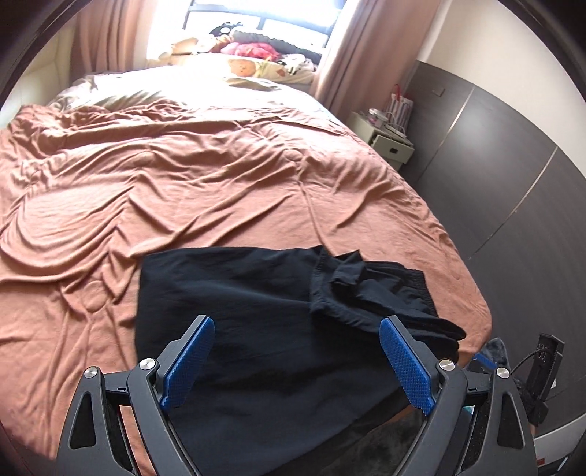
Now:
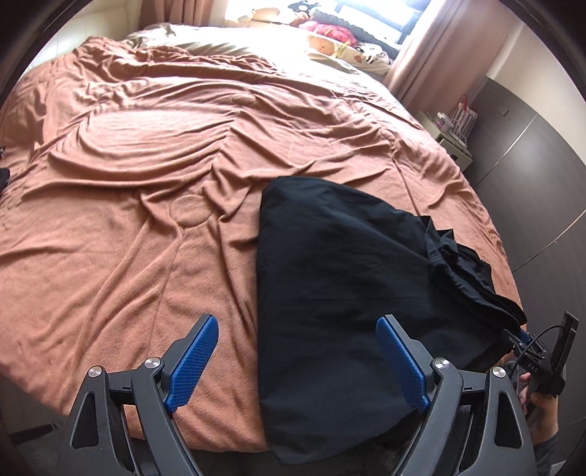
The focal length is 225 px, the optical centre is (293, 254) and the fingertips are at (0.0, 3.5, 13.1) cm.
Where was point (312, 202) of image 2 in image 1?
[167, 279]
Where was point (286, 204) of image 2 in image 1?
[147, 286]
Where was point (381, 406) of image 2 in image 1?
[264, 455]
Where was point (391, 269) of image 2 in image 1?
[253, 328]
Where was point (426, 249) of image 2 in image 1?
[309, 290]
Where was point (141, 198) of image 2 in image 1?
[61, 290]
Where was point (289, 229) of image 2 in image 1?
[148, 311]
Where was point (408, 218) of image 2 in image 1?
[291, 256]
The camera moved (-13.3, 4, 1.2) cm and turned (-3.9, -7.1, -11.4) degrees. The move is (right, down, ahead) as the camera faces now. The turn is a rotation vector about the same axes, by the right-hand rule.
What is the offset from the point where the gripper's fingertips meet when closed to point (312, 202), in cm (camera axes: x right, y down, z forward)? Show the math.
Match in image 1: (167, 279)
Lens distortion: too large to triangulate
Depth ≈ 23.6 cm
Right of the camera = (x − centre x) × depth / focal length = (312 − 293) × 23.6 / 225 = 2.0 cm
Down from the camera = (y − centre y) × depth / focal length = (202 − 254) × 23.6 / 225 = -5.5 cm
Offset = (right, down, depth) − fingertips = (2.0, -5.5, 23.6) − (0.0, 3.5, 13.1) = (2.0, -9.0, 10.5) cm
Would closing now pinch that exact spot? no
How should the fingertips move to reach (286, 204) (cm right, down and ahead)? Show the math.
Match in image 1: (147, 286)
Lens distortion: too large to triangulate
Depth ≈ 23.4 cm
Right of the camera = (x − centre x) × depth / focal length = (286 − 293) × 23.4 / 225 = -0.7 cm
Down from the camera = (y − centre y) × depth / focal length = (204 − 254) × 23.4 / 225 = -5.2 cm
Offset = (right, down, depth) − fingertips = (-0.7, -5.2, 23.4) − (0.0, 3.5, 13.1) = (-0.7, -8.7, 10.3) cm
Would closing now pinch that exact spot? no
